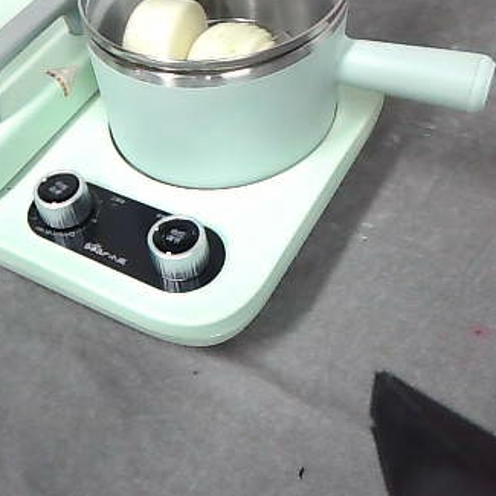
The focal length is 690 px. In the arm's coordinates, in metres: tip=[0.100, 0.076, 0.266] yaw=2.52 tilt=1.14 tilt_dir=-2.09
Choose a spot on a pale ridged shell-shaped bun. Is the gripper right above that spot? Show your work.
Pale ridged shell-shaped bun: pixel (232, 40)
Spot straight below the gripper: below the picture
Gap right in the picture ≈ 0.024 m
Gap up in the picture ≈ 0.305 m
Picture right, in the arm's axes = (cos(yaw), sin(yaw)) = (cos(2.52), sin(2.52)) = (-0.813, 0.582)
Picture up, in the arm's axes = (-sin(yaw), cos(yaw)) = (-0.582, -0.813)
Move = gap right * picture right + gap up * picture up = 0.024 * (-0.813, 0.582) + 0.305 * (-0.582, -0.813) = (-0.197, -0.234) m
Goal = tip + move = (0.100, 0.076) + (-0.197, -0.234) = (-0.097, -0.158) m
Distance to move = sqrt((-0.197)^2 + (-0.234)^2) = 0.306 m
Lined up (within 0.02 m)? 0.306 >= 0.02, so no
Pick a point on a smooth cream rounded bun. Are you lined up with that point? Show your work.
Smooth cream rounded bun: pixel (164, 26)
Spot straight below the gripper: below the picture
Gap right in the picture ≈ -0.016 m
Gap up in the picture ≈ 0.322 m
Picture right, in the arm's axes = (cos(yaw), sin(yaw)) = (cos(2.52), sin(2.52)) = (-0.813, 0.582)
Picture up, in the arm's axes = (-sin(yaw), cos(yaw)) = (-0.582, -0.813)
Move = gap right * picture right + gap up * picture up = -0.016 * (-0.813, 0.582) + 0.322 * (-0.582, -0.813) = (-0.174, -0.271) m
Goal = tip + move = (0.100, 0.076) + (-0.174, -0.271) = (-0.074, -0.195) m
Distance to move = sqrt((-0.174)^2 + (-0.271)^2) = 0.322 m
Lined up (within 0.02 m)? 0.322 >= 0.02, so no
